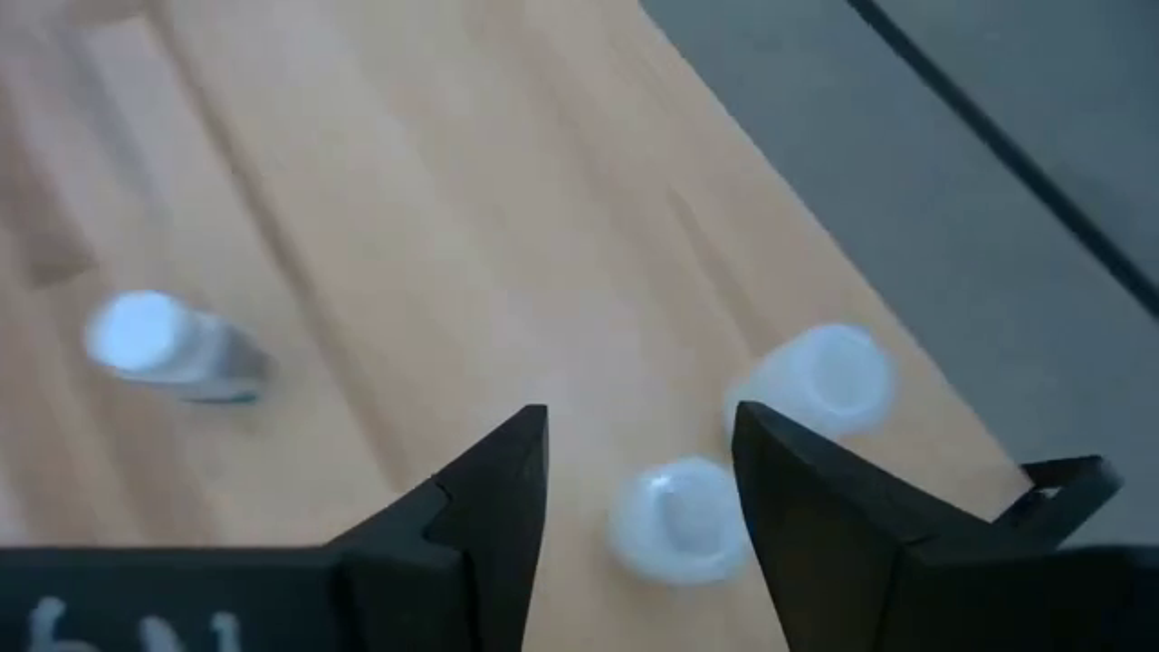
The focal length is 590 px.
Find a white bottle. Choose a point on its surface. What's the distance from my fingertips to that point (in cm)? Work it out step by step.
Where the fingertips would meet: pixel (644, 431), depth ≈ 10.9 cm
White bottle: pixel (823, 379), depth ≈ 17.0 cm
Forward = object depth - fingertip depth = 17.0 - 10.9 = 6.1 cm
Right of the fingertips ≈ 5.8 cm
Down from the fingertips ≈ -0.4 cm
Distance = √(forward² + right² + down²) = √(6.1² + 5.8² + (-0.4)²) = 8.4 cm
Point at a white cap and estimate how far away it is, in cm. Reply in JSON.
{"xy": [138, 334], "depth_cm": 27.5}
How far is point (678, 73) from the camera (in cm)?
27.6
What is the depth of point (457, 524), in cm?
6.3
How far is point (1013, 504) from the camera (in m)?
0.222
